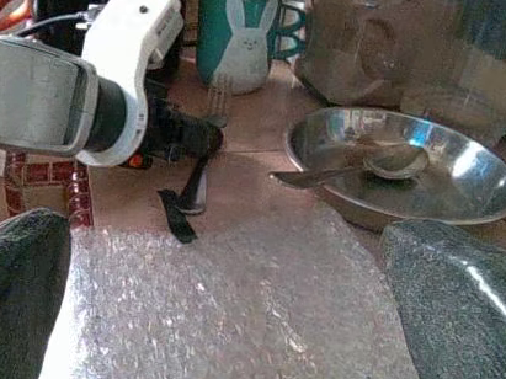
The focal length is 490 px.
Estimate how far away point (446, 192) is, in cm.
37.1
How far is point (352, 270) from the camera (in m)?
0.27
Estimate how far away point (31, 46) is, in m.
0.24
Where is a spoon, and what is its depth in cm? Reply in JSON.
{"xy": [397, 163], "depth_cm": 38.3}
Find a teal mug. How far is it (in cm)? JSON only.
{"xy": [243, 31], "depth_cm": 46.9}
